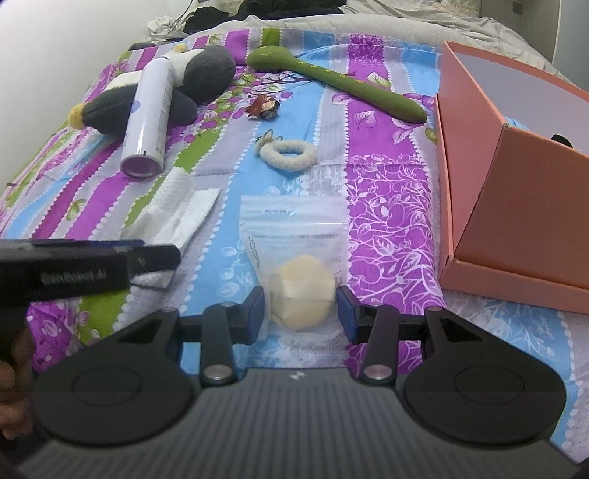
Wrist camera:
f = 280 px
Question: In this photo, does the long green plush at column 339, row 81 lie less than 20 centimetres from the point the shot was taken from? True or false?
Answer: False

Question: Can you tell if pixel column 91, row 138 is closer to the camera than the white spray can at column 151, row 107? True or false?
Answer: False

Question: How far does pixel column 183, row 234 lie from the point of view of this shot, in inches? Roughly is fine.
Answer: Approximately 9 inches

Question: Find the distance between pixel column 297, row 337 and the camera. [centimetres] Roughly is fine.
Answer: Approximately 15 centimetres

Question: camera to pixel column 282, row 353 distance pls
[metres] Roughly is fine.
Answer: Approximately 0.15 metres

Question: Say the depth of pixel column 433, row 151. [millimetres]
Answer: Approximately 267 millimetres

